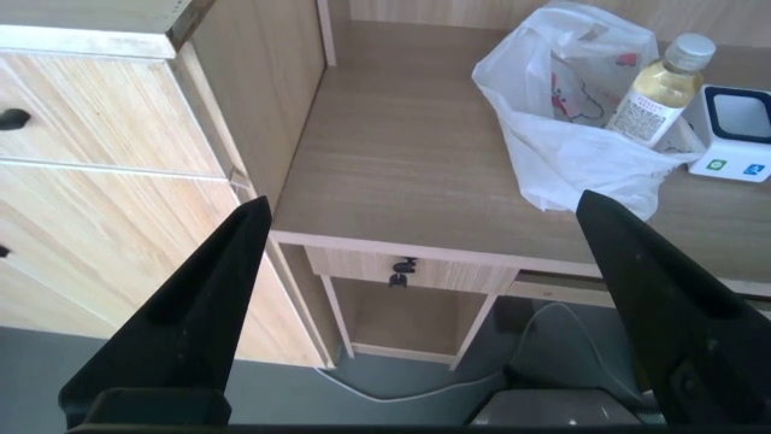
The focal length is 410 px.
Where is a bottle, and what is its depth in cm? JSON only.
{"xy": [667, 83], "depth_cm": 41.9}
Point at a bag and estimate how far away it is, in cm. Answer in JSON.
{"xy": [555, 76], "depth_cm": 61.4}
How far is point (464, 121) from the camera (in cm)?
58.2
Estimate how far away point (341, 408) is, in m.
1.008
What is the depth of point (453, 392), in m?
1.025
